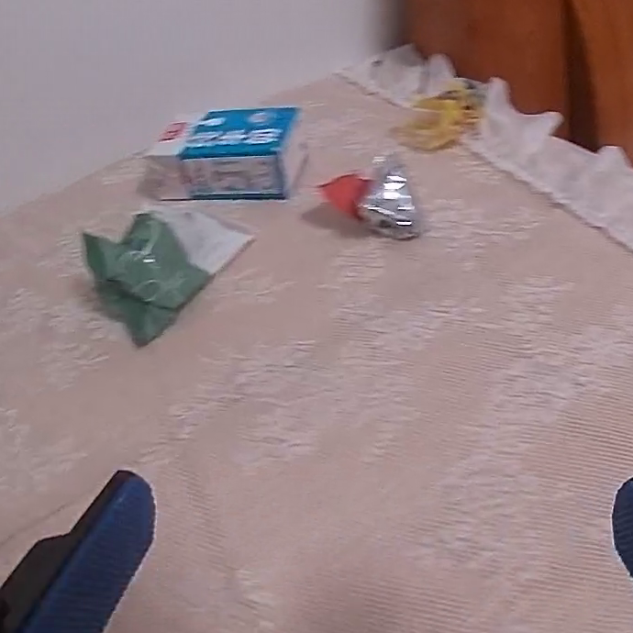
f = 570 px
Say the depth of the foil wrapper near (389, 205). The camera depth at the foil wrapper near (389, 205) is 33.6 cm.
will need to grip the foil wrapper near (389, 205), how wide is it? The foil wrapper near (389, 205) has a width of 3.7 cm.
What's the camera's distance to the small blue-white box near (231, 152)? The small blue-white box near (231, 152) lies at roughly 36.2 cm from the camera.
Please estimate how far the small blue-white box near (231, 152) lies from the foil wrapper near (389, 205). Measured point to point, the small blue-white box near (231, 152) and the foil wrapper near (389, 205) are 11.9 cm apart.
